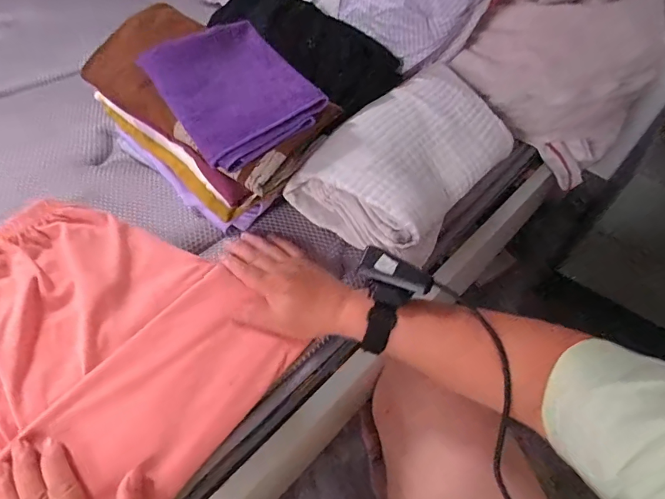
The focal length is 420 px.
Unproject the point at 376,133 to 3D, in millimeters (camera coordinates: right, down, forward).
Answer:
(49, -131, 472)

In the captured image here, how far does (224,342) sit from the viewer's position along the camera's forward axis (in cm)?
39.7

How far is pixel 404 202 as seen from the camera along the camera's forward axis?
0.435 meters

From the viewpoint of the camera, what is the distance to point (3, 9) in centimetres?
75.9

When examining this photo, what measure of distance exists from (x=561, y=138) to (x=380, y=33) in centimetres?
32.0

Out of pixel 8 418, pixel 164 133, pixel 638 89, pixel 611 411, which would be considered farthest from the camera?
pixel 638 89

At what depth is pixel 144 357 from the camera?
37.5cm

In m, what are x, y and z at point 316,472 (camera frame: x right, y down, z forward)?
(-0.030, 0.412, 0.778)

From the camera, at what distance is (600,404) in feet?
0.939

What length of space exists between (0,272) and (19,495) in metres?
0.215

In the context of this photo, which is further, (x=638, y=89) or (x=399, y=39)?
(x=638, y=89)

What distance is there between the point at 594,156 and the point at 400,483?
21.99 inches

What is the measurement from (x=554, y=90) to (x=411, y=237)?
0.328 metres

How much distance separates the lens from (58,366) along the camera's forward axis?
1.216 ft

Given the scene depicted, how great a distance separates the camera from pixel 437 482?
43.4 cm

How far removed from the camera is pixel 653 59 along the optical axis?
55.1 centimetres

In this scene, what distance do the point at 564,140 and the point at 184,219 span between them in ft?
1.837

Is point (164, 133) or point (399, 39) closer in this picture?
point (164, 133)

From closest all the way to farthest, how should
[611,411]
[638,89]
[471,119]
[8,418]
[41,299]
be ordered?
[611,411], [8,418], [41,299], [471,119], [638,89]

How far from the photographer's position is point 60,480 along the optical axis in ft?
1.044

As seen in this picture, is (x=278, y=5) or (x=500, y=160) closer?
(x=500, y=160)

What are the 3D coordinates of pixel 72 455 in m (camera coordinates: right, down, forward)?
(-0.204, 0.161, 0.333)

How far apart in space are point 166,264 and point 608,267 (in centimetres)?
72.1
